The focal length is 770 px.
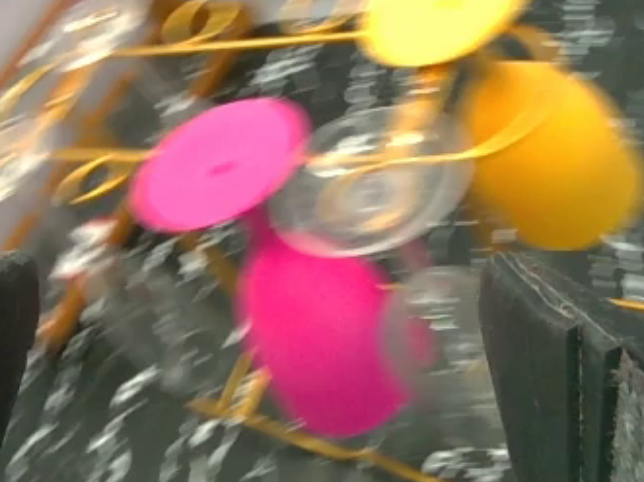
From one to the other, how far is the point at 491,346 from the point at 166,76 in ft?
2.983

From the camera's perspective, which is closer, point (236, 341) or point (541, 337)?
point (541, 337)

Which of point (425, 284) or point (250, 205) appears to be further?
point (425, 284)

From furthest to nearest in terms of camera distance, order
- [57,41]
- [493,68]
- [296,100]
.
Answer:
[296,100]
[57,41]
[493,68]

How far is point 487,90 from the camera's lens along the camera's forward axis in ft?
1.190

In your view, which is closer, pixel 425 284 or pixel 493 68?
pixel 425 284

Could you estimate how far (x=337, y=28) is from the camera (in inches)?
35.50

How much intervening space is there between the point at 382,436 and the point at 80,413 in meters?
0.316

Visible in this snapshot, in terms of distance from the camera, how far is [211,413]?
0.681 metres

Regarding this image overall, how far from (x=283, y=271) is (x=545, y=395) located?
0.821 ft

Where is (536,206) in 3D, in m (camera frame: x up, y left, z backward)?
(0.018, -0.109, -0.395)

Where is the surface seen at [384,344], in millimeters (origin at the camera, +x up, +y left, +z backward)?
(-49, -30, -373)

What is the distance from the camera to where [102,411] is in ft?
2.415

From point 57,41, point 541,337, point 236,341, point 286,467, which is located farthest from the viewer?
point 236,341

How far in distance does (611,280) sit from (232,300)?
341mm

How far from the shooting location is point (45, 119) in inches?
16.49

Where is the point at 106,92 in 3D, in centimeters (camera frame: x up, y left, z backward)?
(19.6, 28.5, -99.0)

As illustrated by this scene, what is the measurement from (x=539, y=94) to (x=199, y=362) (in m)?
0.452

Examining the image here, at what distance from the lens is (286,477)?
0.616m

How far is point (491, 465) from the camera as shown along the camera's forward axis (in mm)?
553

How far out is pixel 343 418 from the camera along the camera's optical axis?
39.9 centimetres

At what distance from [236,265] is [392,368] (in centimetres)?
40.4

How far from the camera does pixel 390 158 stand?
11.08 inches
